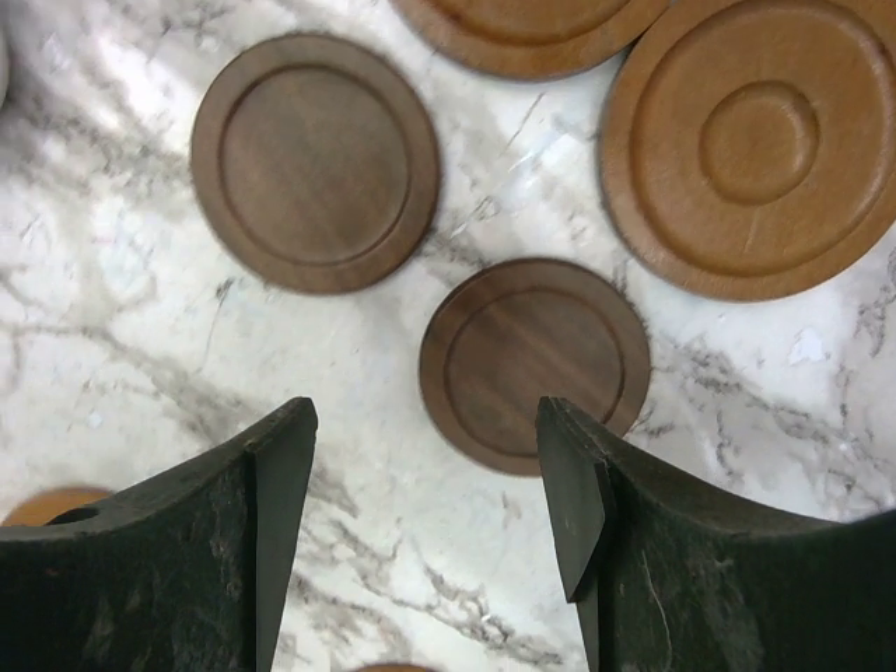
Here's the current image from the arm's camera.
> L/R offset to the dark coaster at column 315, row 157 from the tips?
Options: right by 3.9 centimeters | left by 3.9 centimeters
left by 3.9 centimeters
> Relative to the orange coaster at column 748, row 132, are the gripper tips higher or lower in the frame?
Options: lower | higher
lower
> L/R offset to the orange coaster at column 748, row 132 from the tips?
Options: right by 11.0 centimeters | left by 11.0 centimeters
right by 11.0 centimeters
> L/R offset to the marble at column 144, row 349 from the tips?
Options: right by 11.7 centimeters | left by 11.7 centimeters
left by 11.7 centimeters
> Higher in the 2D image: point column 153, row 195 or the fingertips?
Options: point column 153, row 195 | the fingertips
point column 153, row 195
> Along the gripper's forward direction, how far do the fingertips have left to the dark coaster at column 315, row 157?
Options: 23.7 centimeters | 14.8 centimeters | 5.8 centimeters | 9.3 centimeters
9.3 centimeters
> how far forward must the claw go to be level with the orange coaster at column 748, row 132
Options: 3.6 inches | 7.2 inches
3.6 inches
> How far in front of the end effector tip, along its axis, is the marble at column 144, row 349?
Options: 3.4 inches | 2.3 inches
2.3 inches
